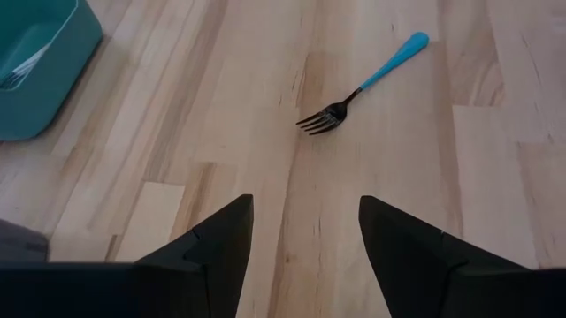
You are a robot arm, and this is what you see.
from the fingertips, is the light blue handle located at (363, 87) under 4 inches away no
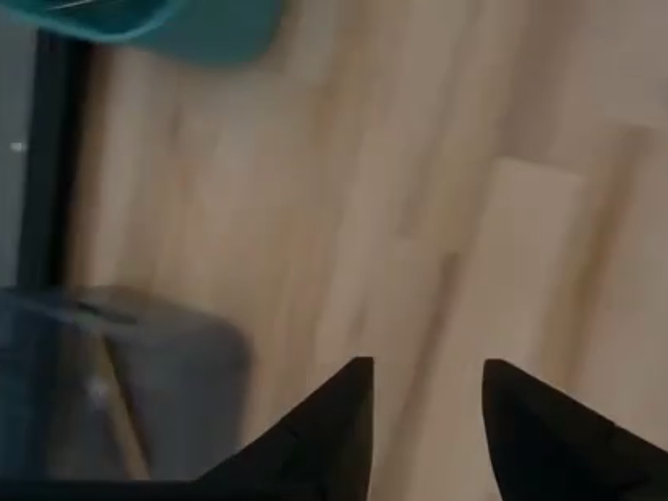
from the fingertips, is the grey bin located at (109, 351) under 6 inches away no
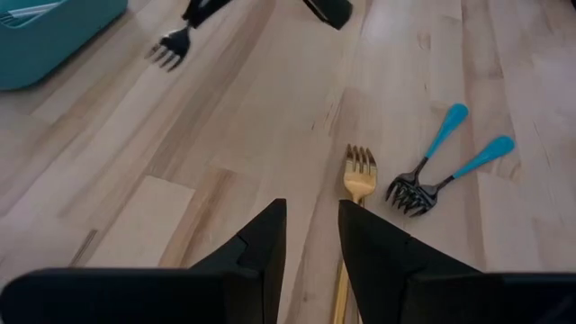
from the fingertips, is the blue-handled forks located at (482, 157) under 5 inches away no
